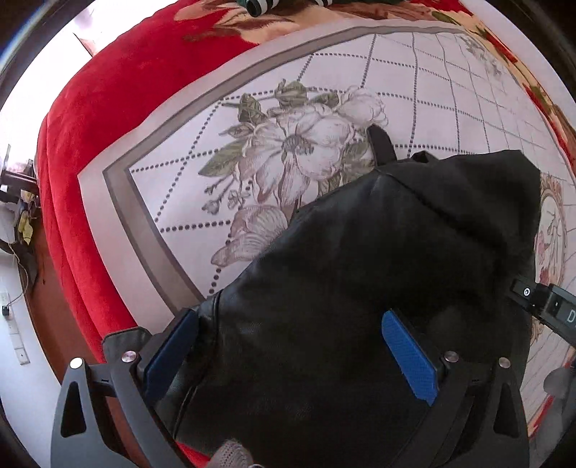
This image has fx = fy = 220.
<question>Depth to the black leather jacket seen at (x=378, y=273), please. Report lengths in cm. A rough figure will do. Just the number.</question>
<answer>11</answer>
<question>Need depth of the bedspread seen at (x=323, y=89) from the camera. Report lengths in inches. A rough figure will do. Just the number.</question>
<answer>6</answer>
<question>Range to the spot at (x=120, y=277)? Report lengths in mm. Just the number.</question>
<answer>126</answer>
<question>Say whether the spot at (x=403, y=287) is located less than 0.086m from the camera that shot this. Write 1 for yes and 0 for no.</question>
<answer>0</answer>
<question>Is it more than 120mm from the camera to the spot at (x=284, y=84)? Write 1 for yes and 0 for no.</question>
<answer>1</answer>
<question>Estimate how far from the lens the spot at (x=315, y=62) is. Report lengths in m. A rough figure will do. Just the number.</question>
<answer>0.15</answer>
